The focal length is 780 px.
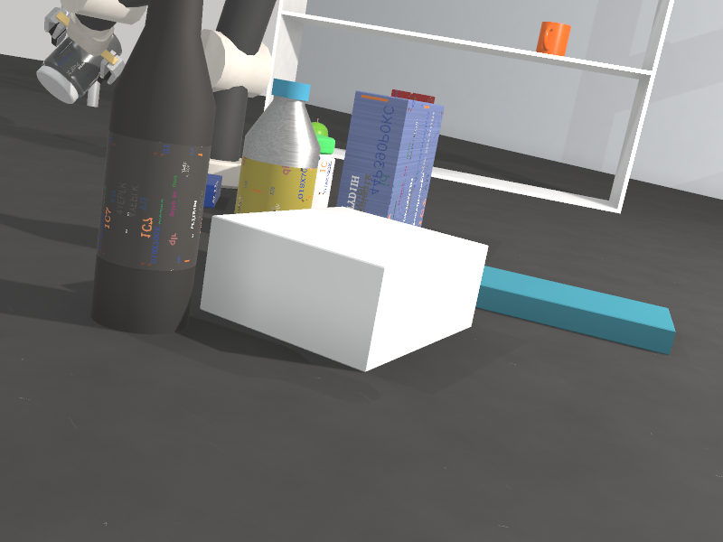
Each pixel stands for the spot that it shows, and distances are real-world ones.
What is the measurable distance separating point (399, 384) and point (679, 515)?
166 mm

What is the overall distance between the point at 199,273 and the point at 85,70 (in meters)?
0.80

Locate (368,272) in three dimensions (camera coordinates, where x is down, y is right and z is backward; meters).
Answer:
(0.001, 0.004, -0.459)

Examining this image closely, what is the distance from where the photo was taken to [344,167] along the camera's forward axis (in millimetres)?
817

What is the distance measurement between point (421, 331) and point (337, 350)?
74mm

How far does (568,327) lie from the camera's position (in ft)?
2.12

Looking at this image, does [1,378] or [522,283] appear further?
[522,283]

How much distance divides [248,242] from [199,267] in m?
0.15

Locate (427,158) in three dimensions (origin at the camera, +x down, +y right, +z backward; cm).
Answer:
(-13.8, 8.0, -95.4)

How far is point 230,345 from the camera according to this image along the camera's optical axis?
474 millimetres

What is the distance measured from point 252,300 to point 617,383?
25.5 cm

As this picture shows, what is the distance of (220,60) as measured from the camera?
1.03 metres

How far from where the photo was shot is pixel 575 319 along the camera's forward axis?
64.4 centimetres

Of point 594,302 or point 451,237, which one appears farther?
point 594,302

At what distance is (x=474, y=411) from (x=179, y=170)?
0.22 metres

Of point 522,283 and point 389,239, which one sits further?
point 522,283

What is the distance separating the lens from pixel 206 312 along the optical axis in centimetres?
52.8

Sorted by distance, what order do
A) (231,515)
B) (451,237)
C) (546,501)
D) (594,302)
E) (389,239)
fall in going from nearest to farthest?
(231,515) → (546,501) → (389,239) → (451,237) → (594,302)

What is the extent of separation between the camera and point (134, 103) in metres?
0.44

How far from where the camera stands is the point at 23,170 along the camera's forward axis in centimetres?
93.7

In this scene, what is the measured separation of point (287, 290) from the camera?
49.1 cm

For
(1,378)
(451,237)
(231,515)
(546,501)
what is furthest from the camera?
(451,237)

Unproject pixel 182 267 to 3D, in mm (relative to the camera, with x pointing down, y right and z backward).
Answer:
(-2, -108, -469)
